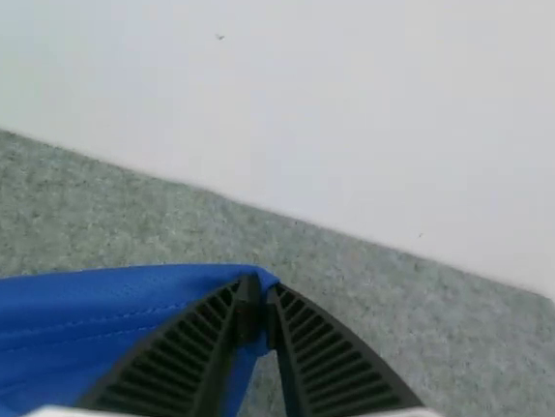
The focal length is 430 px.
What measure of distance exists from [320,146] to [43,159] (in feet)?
0.638

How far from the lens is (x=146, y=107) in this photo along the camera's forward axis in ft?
0.965

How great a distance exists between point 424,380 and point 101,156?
0.299 metres

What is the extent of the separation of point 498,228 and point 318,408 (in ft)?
1.212

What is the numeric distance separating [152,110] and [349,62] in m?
0.134

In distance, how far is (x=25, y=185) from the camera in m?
0.292

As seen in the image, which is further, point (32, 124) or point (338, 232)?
point (338, 232)

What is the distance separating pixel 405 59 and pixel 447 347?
240 millimetres

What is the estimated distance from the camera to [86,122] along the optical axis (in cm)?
30.3

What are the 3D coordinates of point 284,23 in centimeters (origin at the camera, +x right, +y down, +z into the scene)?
(0.4, -10.6, 24.9)

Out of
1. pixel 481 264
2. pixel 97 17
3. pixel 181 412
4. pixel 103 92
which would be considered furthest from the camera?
pixel 481 264

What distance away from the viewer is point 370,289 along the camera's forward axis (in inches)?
14.42

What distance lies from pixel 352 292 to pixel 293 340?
0.263 m

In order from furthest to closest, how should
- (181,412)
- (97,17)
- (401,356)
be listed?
(401,356)
(97,17)
(181,412)

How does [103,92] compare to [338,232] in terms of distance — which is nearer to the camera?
[103,92]

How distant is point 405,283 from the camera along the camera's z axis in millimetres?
388

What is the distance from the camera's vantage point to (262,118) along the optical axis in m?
0.301

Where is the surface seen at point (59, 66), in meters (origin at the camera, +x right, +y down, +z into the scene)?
(-0.133, -0.087, 0.272)

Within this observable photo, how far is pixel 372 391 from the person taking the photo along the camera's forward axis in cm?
8.5

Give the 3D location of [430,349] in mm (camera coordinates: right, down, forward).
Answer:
(126, 116, 357)

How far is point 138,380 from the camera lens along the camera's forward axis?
8.7cm

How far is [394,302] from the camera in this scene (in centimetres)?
37.0
